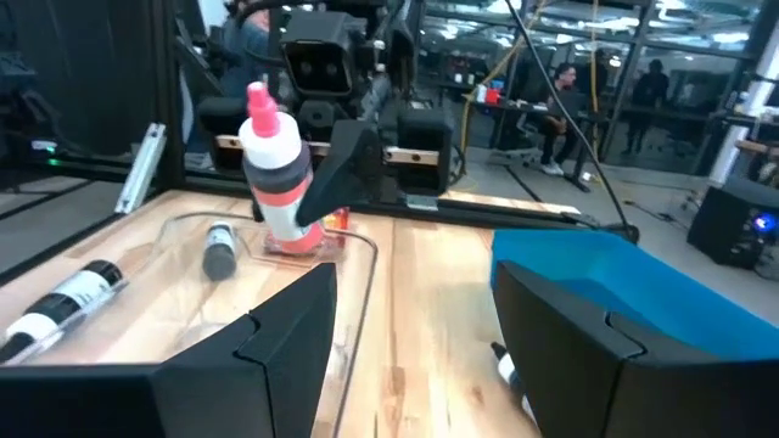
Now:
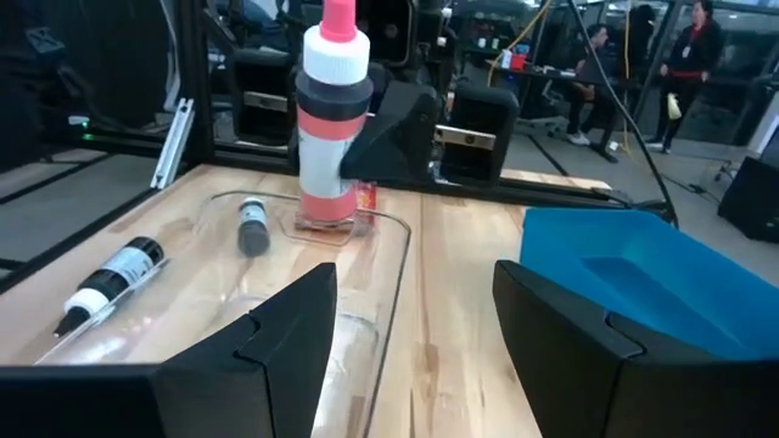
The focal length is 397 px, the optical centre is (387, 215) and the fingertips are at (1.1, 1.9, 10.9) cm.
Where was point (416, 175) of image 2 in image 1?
[375, 196]
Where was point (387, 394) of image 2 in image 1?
[352, 419]
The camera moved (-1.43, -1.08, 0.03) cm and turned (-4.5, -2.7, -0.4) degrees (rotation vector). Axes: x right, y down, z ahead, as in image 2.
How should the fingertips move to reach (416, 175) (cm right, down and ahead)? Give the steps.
Match in image 1: (375, 196)
Lens distortion: small
Corrected for the turn = (375, 196) rotated by (4.5, 2.7, 0.4) degrees = (394, 165)
Parallax in x = 394 − 416 = -22 px
Pixels from centre = 394 − 387 = 7 px
Depth = (focal length × move right − pixels from centre × move ahead) / parallax = (397 × (-1.43) − 7 × 0.03) / (-22) = (-567.71 − 0.21) / (-22) = -567.92 / (-22) = 25.8 cm
Right of the camera = (x − centre x) × depth / focal length = (416 − 387) × 25.8 / 397 = 1.9 cm
Down from the camera = (y − centre y) × depth / focal length = (175 − 215) × 25.8 / 397 = -2.6 cm
From the fingertips = (right, down, depth) − fingertips = (1.9, -2.6, 25.8) − (1.1, 1.9, 10.9) = (0.8, -4.5, 14.9) cm
Between the fingers? no
